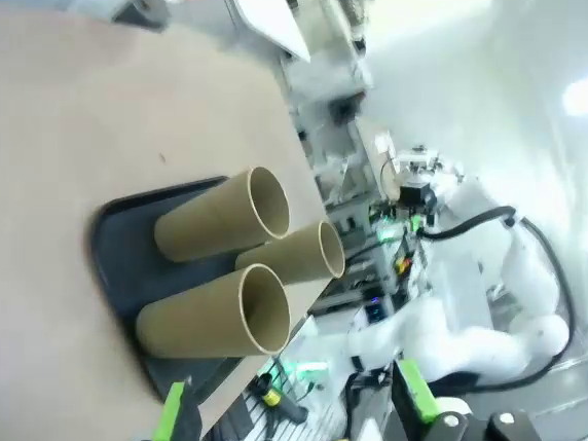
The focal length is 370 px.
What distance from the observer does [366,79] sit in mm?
3160

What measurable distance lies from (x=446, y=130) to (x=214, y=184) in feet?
10.410

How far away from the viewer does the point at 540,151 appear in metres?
2.648

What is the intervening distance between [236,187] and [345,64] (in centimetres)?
307.2

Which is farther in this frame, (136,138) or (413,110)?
(413,110)

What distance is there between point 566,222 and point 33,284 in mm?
3453

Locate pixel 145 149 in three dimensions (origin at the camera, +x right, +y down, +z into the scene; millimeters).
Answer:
(-200, -97, 470)

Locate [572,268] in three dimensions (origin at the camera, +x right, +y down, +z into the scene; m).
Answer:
(2.408, 0.387, 2.577)

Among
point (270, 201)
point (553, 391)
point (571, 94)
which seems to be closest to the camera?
point (270, 201)

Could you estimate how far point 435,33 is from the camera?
115.48 inches

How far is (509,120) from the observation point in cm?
298.4

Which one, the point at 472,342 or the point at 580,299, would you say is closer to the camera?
the point at 472,342

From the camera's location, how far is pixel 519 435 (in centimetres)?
6.6

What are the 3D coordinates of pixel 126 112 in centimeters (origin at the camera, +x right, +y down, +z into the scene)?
(-22.2, -14.6, 45.0)

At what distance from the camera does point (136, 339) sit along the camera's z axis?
0.374 metres

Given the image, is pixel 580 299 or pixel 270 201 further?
pixel 580 299

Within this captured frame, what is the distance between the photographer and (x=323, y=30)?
9.930ft

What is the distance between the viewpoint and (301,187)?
0.961m

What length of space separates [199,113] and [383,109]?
10.032 feet

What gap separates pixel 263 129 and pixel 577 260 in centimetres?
306.6

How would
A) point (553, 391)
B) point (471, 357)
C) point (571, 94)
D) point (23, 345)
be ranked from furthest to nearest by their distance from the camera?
1. point (553, 391)
2. point (571, 94)
3. point (471, 357)
4. point (23, 345)

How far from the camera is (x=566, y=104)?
203.8cm

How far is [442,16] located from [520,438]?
360.6 centimetres
